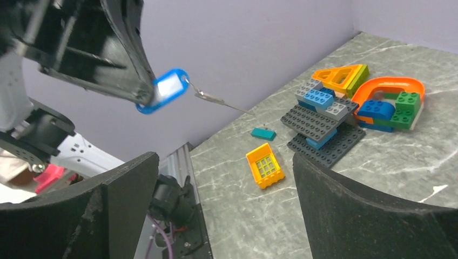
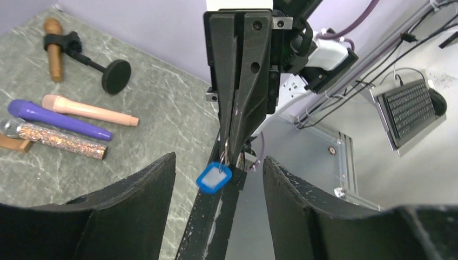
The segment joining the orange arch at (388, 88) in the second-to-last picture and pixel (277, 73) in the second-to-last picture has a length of 36.0 cm.
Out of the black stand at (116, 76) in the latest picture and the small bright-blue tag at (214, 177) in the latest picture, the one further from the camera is the black stand.
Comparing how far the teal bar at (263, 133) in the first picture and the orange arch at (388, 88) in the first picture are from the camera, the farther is the teal bar.
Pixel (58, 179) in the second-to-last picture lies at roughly 120.6 cm from the camera.
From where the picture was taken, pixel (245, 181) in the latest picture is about 73.1 cm away.
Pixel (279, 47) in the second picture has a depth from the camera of 22.1 cm.
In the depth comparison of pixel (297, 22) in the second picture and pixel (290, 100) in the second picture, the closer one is pixel (297, 22) in the second picture.
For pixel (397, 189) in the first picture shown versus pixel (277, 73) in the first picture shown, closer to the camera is pixel (397, 189) in the first picture shown.
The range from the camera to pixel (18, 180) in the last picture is 51.5 cm.
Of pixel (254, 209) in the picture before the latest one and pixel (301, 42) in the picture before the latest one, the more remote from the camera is pixel (301, 42) in the picture before the latest one.
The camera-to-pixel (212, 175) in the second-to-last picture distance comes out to 67.4 cm.
